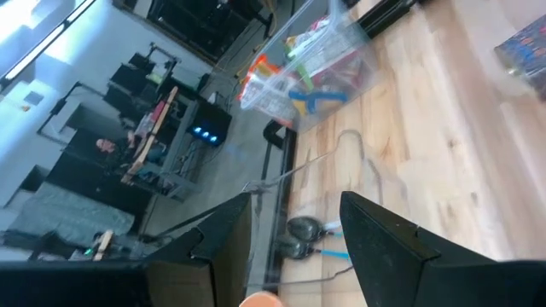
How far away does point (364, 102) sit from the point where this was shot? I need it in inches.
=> about 20.0 inches
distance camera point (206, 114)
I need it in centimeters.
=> about 370.9 centimeters
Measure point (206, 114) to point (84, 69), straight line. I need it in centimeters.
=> about 176.1 centimeters
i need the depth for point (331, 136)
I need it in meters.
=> about 0.536 meters
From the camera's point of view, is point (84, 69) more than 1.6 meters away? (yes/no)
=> yes
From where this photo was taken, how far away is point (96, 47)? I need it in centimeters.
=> about 385.0 centimeters
